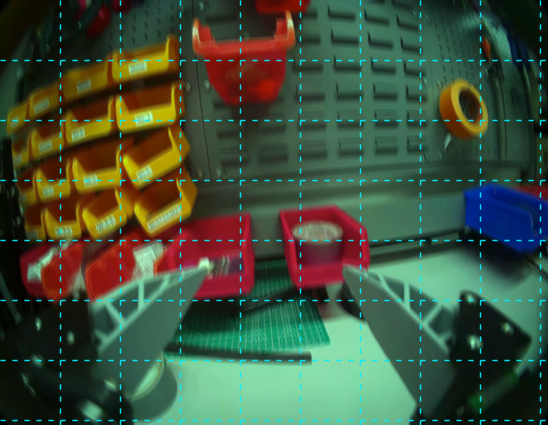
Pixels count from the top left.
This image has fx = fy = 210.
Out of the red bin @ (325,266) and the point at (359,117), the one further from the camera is the point at (359,117).
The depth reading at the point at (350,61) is 13.3 in.
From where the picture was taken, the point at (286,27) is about 7.5 in away.
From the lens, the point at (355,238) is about 11.3 in away.
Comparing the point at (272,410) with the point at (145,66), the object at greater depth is the point at (145,66).
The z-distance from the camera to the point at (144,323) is 2.6 in.
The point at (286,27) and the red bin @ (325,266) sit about 11.0 in from each other.
